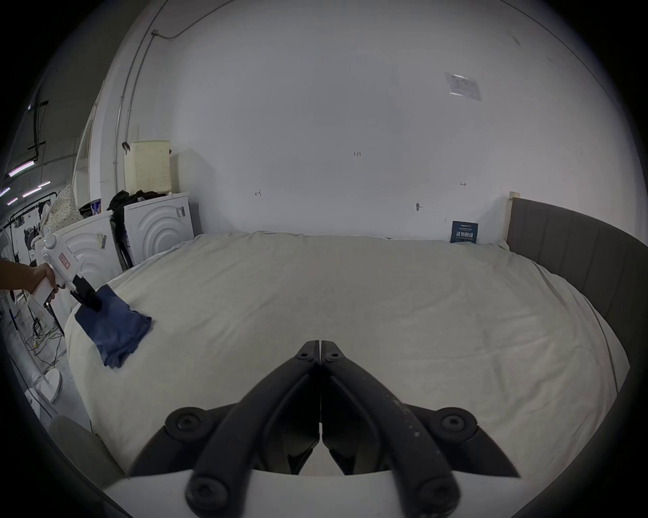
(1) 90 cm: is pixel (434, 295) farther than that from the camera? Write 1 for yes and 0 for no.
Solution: 0
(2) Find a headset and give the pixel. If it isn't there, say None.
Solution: None
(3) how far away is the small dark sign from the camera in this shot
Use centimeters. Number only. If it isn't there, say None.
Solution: 92.3
